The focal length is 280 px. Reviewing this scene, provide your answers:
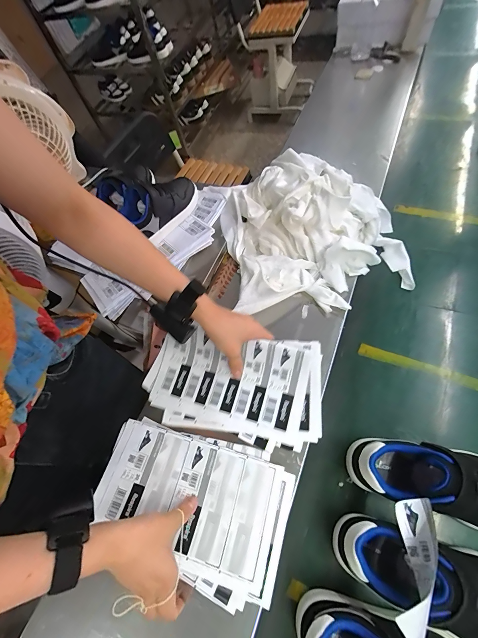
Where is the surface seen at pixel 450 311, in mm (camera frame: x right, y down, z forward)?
(370, -14, 496)

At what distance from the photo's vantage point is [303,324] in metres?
0.504

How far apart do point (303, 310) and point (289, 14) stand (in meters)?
2.077

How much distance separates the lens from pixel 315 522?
1.294ft

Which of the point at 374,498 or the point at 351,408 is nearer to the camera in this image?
the point at 374,498

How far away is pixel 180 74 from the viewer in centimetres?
160.2

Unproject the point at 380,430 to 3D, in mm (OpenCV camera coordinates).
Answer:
(217, 171, 435)

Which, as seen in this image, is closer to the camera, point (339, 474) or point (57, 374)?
point (57, 374)

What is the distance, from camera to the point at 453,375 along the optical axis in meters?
0.450

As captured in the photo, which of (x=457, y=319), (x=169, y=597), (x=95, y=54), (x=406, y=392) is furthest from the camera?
(x=95, y=54)

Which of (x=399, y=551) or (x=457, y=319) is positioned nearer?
(x=399, y=551)

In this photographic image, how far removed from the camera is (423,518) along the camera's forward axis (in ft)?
1.017

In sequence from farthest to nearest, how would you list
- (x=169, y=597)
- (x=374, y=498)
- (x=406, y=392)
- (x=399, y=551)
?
(x=406, y=392)
(x=374, y=498)
(x=399, y=551)
(x=169, y=597)

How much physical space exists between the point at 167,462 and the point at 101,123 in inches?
86.03

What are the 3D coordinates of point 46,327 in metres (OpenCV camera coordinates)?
(-0.185, 0.008, 0.272)

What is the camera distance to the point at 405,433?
42.5 cm

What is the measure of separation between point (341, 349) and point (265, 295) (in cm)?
16.6

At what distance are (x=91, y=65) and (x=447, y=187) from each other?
6.190ft

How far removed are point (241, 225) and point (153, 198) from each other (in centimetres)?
17.9

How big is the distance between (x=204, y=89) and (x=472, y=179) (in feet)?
6.671

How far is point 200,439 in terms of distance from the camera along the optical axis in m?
0.425

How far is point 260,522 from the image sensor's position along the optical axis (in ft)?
1.217

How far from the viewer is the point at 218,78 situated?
1.969 metres
